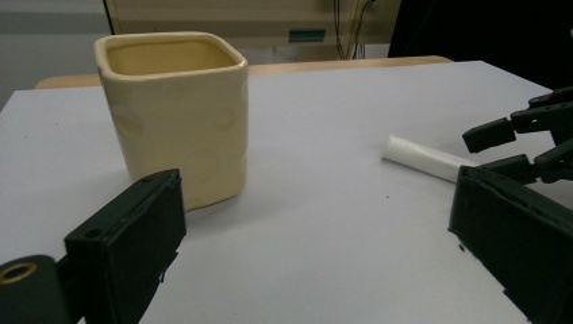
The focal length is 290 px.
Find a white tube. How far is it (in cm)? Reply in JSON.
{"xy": [429, 159], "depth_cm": 28.2}
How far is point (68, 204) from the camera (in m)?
0.220
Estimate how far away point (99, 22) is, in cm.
112.7
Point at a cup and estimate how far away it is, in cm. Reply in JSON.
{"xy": [173, 74], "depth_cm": 15.6}
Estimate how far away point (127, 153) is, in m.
0.176
